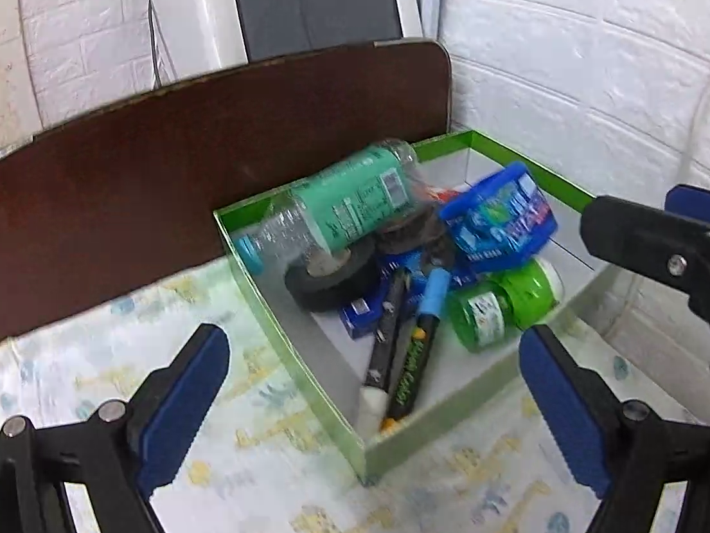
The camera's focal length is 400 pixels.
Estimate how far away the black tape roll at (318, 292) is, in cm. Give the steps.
True size ≈ 6.3 cm
Opposite edges: (291, 294), (378, 263)
Size in pixels = √((378 − 291)² + (294 − 263)²) = 92 px
Depth = focal length × true size ÷ size in pixels = 400 × 6.3 ÷ 92 = 27.4 cm
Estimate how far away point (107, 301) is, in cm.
25.4
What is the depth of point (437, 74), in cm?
34.6
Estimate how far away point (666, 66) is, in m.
0.21
